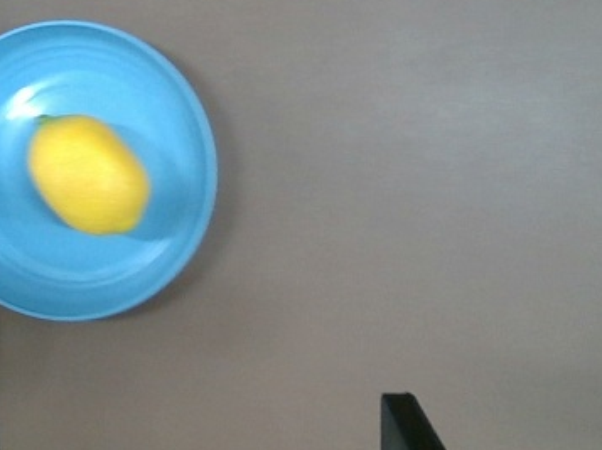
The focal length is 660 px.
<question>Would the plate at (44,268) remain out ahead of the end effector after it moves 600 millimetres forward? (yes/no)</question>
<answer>no</answer>
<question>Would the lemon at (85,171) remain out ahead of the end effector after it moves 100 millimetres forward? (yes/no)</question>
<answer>yes</answer>
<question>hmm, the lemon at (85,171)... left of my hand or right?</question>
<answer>left</answer>
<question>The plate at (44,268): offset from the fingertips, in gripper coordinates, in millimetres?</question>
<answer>114 to the left, 41 down, 273 forward</answer>
